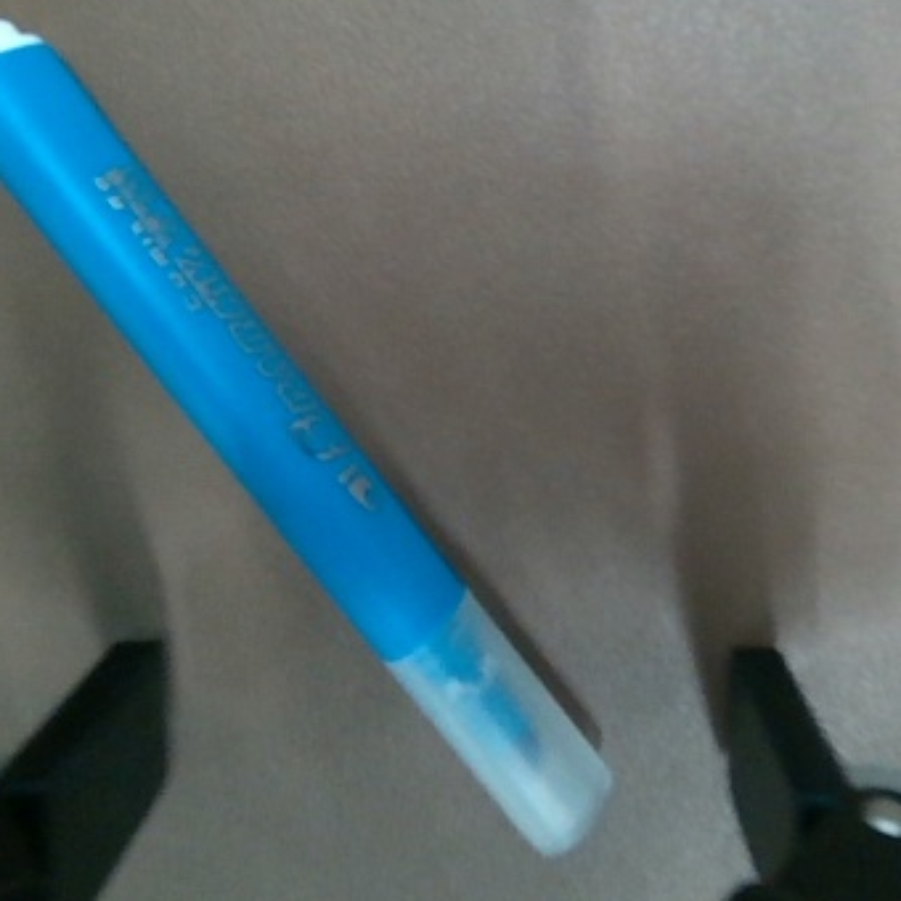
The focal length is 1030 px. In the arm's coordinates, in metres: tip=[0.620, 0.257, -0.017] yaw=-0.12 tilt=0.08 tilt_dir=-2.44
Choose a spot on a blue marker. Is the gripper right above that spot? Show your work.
Blue marker: at (9, 91)
Spot straight below the gripper: (458, 679)
Error right in the image ≈ -0.048 m
Error up in the image ≈ 0.092 m
Image right, in the arm's axes = (cos(yaw), sin(yaw)) = (cos(-0.12), sin(-0.12)) = (0.993, -0.120)
Image up, in the arm's axes = (-sin(yaw), cos(yaw)) = (0.120, 0.993)
Move = error right * image right + error up * image up = -0.048 * (0.993, -0.120) + 0.092 * (0.120, 0.993) = (-0.037, 0.097) m
New position = tip + move = (0.620, 0.257) + (-0.037, 0.097) = (0.583, 0.354) m
Length of the move = sqrt((-0.037)^2 + 0.097^2) = 0.104 m
Lined up (within 0.02 m)? 0.104 >= 0.02, so no
